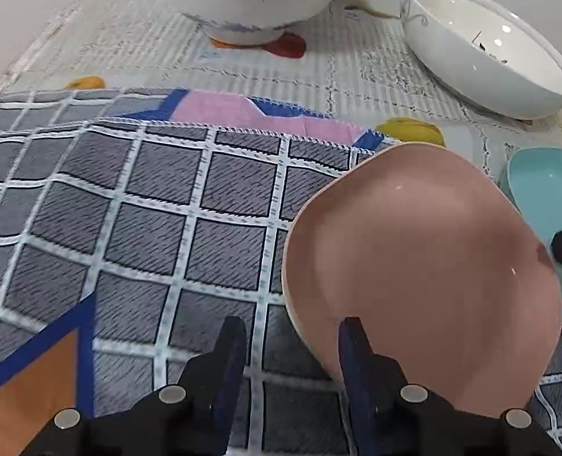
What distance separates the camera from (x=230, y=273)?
0.568ft

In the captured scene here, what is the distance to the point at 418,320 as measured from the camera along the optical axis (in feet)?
0.52

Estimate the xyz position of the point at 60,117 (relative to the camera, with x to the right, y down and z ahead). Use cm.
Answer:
(-15.2, -7.7, 20.3)

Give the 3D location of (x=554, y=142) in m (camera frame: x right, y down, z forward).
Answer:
(0.284, -0.092, 0.282)

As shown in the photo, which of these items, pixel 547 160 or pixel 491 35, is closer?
pixel 547 160

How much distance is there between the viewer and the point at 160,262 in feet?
0.56

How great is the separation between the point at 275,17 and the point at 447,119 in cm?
15.5

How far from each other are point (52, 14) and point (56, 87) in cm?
18.4

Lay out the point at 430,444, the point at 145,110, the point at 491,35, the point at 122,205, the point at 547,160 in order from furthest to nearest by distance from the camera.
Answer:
the point at 491,35
the point at 547,160
the point at 145,110
the point at 122,205
the point at 430,444

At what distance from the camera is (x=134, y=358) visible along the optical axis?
13.7 centimetres

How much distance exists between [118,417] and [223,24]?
0.838ft

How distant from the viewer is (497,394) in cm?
13.5

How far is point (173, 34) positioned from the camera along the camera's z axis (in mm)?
274

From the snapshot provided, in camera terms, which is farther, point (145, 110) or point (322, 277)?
point (145, 110)

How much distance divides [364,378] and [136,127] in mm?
184

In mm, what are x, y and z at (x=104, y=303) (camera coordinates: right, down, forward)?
(-83, 35, 150)

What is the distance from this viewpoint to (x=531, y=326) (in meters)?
0.15

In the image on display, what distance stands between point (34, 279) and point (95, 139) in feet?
0.30

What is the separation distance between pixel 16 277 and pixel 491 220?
0.815 ft

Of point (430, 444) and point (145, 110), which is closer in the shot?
point (430, 444)

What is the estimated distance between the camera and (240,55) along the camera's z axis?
266 millimetres

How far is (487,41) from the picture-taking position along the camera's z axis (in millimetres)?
318

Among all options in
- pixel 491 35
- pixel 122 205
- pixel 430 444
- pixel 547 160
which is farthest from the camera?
pixel 491 35
